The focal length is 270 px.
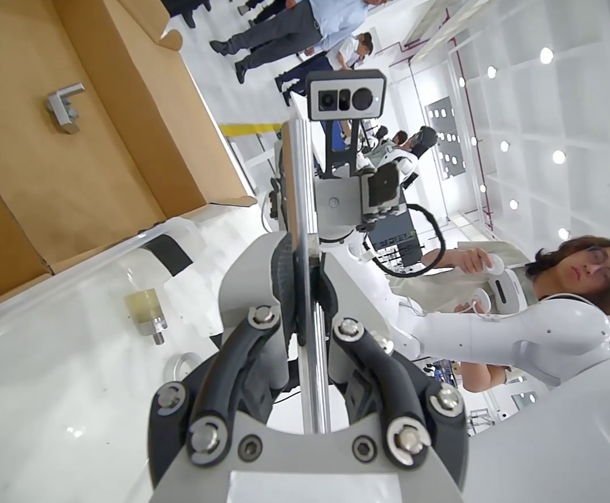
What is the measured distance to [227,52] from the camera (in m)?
2.412

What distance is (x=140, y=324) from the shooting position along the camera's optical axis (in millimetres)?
276

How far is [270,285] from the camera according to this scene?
98mm

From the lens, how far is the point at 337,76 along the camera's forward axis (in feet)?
0.710

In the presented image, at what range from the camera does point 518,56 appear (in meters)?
3.744

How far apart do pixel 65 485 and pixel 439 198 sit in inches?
263.57

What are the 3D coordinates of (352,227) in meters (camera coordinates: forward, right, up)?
(0.244, 0.043, 0.021)

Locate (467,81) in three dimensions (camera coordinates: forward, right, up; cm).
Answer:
(501.1, 309.6, 324.9)

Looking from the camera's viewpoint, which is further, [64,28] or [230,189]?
[230,189]

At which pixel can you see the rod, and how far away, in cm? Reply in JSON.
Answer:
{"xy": [296, 183], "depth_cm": 12.2}

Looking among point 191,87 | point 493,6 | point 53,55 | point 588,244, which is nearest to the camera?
point 53,55

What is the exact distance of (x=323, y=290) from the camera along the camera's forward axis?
113mm

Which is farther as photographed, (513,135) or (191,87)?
(513,135)

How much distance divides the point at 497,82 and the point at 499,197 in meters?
2.172

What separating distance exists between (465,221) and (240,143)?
545.4cm

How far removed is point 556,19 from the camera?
2.947m

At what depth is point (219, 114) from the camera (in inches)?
83.01

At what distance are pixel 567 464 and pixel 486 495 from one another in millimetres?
90
